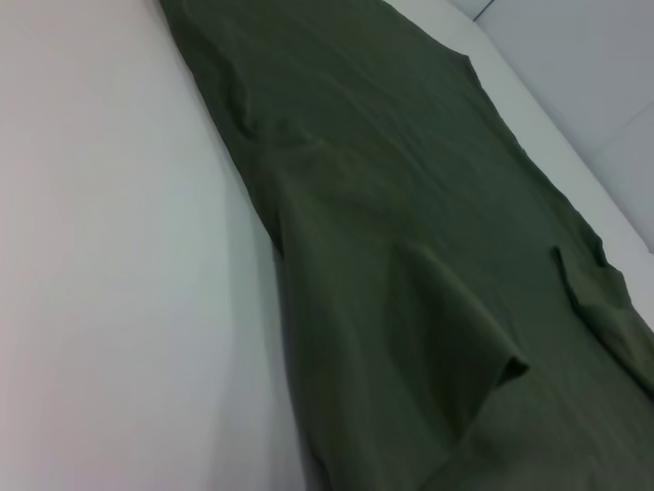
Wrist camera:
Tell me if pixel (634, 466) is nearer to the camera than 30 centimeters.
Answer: No
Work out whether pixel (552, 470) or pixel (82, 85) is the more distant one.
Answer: The more distant is pixel (552, 470).
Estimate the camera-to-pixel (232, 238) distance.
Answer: It's roughly 27.0 centimeters from the lens.
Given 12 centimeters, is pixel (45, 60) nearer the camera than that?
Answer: No
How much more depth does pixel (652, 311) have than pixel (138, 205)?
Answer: Roughly 43.4 centimeters farther from the camera.
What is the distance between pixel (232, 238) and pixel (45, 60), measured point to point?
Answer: Close to 10.8 centimeters.
